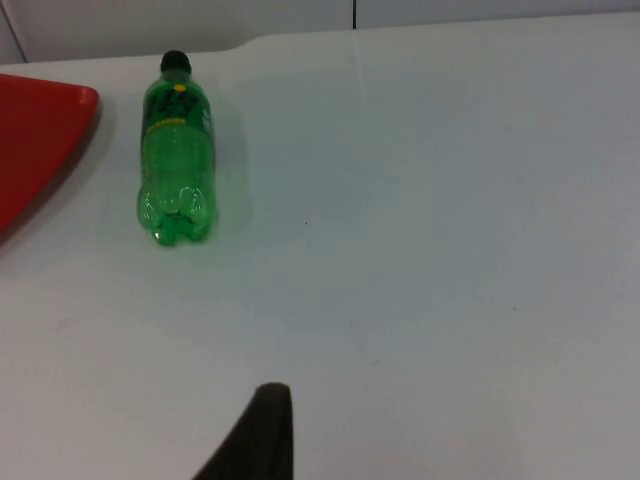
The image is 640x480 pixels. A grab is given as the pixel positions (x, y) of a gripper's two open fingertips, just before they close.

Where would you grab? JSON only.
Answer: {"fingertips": [[133, 137], [223, 128]]}

